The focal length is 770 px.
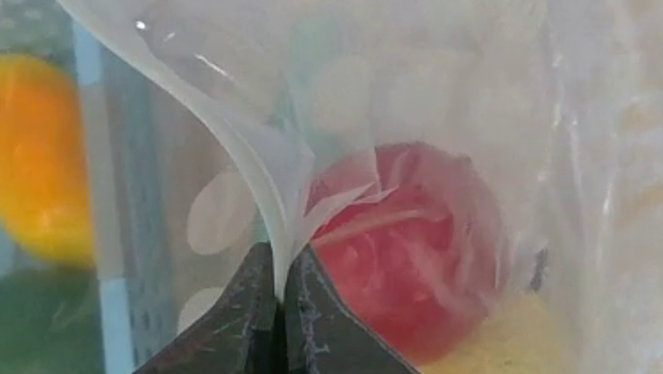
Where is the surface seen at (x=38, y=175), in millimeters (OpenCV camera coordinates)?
(-130, -5, 336)

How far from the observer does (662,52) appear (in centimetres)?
34.3

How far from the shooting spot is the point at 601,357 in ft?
1.057

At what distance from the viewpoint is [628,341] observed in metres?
0.321

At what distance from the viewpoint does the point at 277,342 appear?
0.334 ft

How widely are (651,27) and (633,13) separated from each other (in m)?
0.010

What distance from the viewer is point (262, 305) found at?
0.109m

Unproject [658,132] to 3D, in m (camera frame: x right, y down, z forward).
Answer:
(0.141, -0.024, 0.336)

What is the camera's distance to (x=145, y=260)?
22.8 centimetres

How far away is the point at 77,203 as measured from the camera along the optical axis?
0.337 m

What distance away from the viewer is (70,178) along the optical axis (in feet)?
1.111

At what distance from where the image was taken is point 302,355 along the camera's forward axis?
0.303 feet

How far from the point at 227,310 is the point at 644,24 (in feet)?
0.984

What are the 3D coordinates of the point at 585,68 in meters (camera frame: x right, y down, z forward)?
(0.114, -0.054, 0.348)
